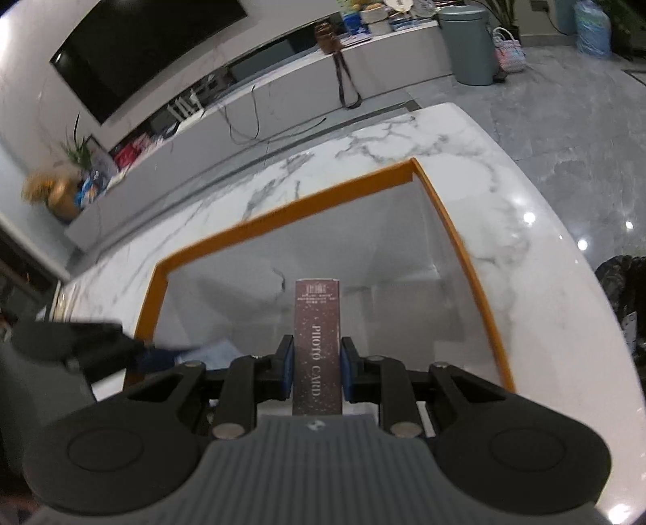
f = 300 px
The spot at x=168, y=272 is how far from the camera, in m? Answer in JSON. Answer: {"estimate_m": 0.230}
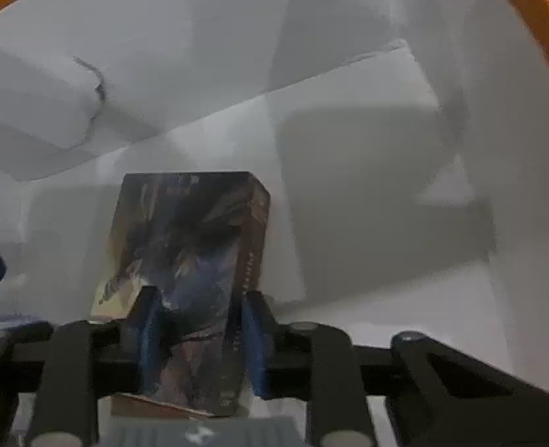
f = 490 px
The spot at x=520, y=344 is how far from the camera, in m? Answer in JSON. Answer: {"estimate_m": 0.146}
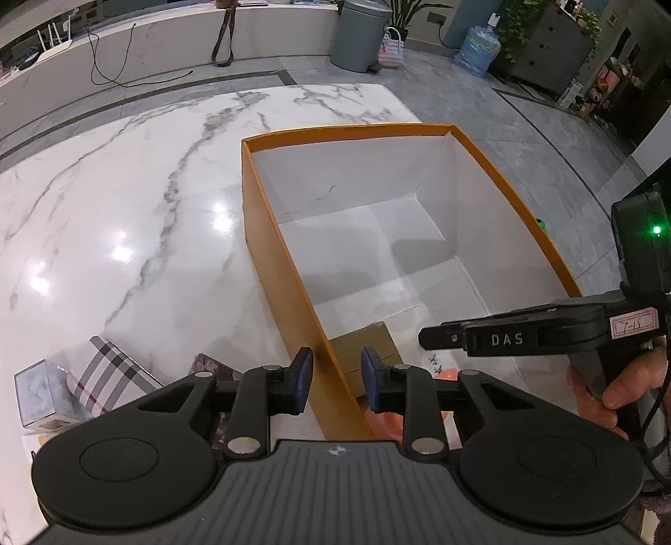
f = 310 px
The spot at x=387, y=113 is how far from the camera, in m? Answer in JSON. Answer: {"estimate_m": 0.467}
